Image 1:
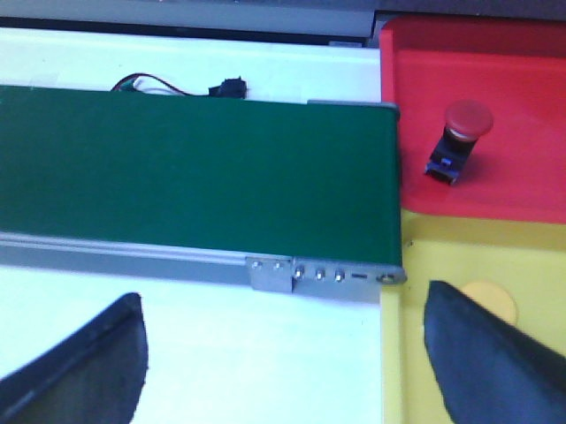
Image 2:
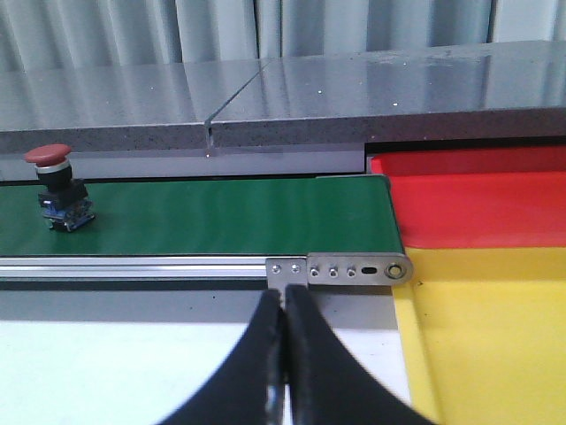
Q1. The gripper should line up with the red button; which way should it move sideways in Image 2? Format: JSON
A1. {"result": "left"}

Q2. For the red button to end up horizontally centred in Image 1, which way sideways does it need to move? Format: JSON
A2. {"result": "left"}

